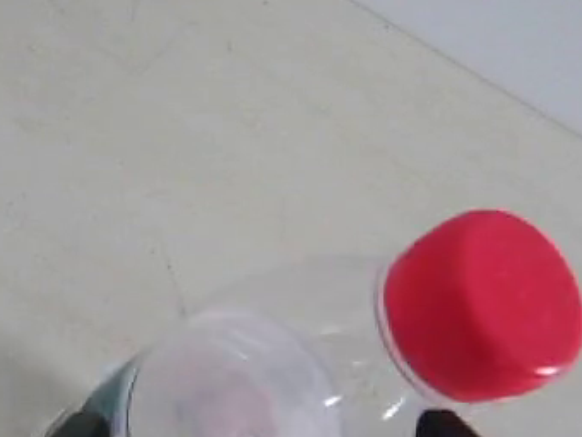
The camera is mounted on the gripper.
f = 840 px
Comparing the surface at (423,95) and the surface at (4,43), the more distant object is the surface at (423,95).
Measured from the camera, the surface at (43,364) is 330 mm away.
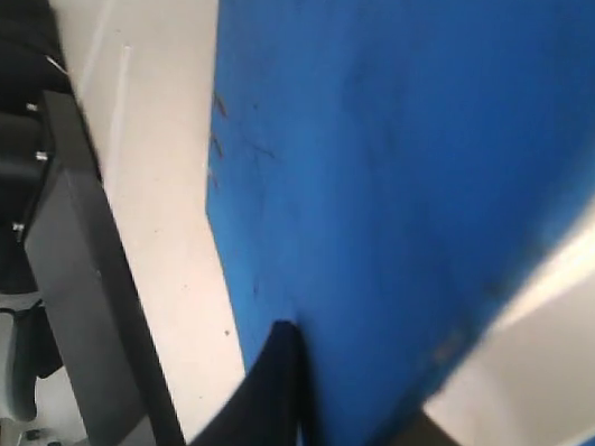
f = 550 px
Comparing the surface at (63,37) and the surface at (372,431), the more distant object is the surface at (63,37).
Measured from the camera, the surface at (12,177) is 453 mm away.
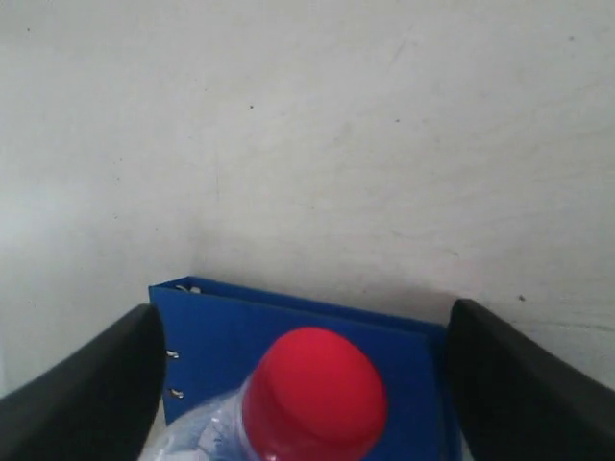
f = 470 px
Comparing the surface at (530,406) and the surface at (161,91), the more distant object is the surface at (161,91).
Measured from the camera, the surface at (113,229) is 330 mm away.
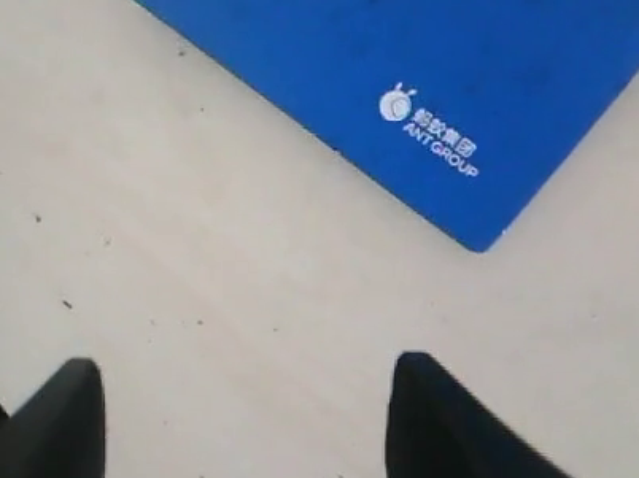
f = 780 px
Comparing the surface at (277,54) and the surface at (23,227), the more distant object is the surface at (23,227).
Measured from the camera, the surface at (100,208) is 296 mm away.
